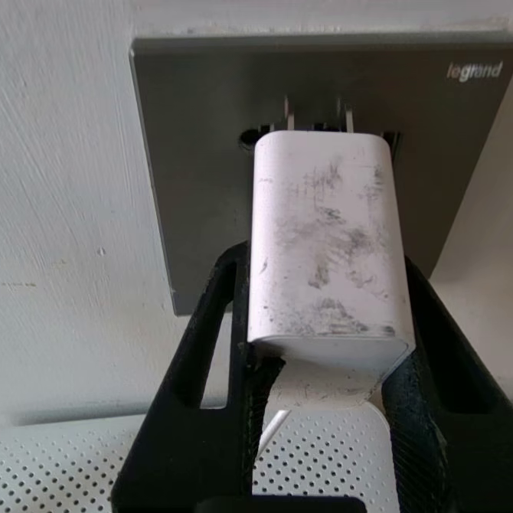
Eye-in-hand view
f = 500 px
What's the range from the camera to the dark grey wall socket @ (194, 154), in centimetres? It's roughly 12.5 centimetres from the lens.
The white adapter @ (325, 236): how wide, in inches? My estimate is 1.2 inches.
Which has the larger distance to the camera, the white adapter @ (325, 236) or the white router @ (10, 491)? The white router sits farther back.
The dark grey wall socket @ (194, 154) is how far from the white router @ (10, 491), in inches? 6.4 inches
